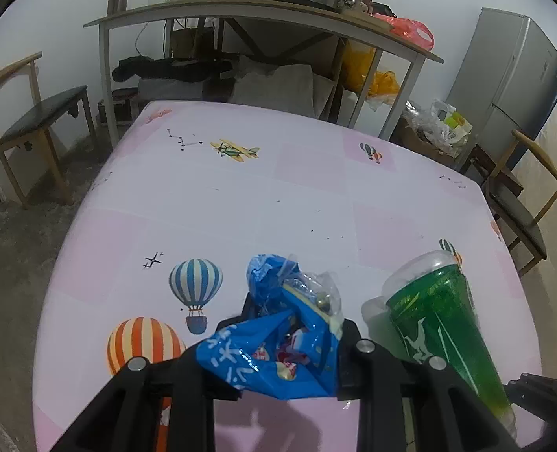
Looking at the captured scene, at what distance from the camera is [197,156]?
28.4 centimetres

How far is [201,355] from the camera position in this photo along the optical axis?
6.5 centimetres

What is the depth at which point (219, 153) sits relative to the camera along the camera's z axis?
0.972 feet

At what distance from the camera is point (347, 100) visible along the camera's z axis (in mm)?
1332

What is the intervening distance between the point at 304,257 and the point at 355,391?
0.147 metres

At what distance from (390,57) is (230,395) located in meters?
2.092

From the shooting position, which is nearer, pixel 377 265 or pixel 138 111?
pixel 377 265

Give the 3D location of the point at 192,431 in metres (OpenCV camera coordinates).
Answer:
(-0.021, 0.048, 0.039)

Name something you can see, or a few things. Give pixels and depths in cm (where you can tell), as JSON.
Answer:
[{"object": "crumpled blue snack wrapper", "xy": [275, 355], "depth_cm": 6.9}, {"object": "bottle", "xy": [440, 324], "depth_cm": 12.9}, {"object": "long side table", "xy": [243, 9]}, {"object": "grey fridge", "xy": [507, 76]}, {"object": "pink table", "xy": [243, 214], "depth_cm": 22.9}]

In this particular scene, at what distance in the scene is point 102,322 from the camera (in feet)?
0.427

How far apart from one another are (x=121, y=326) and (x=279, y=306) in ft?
0.409

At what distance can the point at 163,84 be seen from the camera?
2.470 ft

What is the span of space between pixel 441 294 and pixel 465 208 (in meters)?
0.303

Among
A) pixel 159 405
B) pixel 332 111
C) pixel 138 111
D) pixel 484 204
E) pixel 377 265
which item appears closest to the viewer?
pixel 159 405

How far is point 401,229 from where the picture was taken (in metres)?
0.259

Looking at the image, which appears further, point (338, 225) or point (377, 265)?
point (338, 225)

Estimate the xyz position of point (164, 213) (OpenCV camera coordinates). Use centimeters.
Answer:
(-10.8, -1.3, 21.2)

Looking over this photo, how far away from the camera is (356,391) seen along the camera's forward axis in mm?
61
